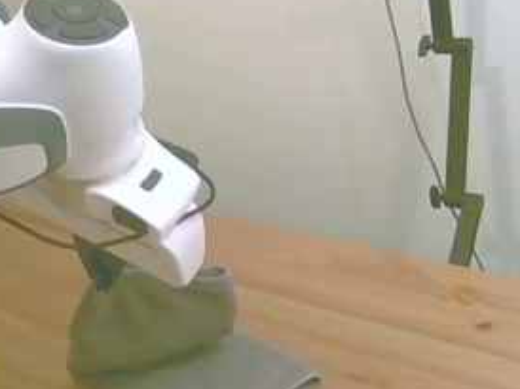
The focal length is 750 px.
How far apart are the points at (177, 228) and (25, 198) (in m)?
0.170
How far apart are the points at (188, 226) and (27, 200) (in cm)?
17.2
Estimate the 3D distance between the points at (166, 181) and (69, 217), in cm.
12.3
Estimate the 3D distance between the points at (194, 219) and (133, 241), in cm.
6.1
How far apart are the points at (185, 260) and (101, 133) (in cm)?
14.1
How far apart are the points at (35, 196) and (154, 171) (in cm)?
14.4
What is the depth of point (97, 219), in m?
0.640
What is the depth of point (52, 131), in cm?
50.4
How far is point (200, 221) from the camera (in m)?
0.611
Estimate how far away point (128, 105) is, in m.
0.532
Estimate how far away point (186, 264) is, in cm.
60.7
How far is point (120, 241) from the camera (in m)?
0.643
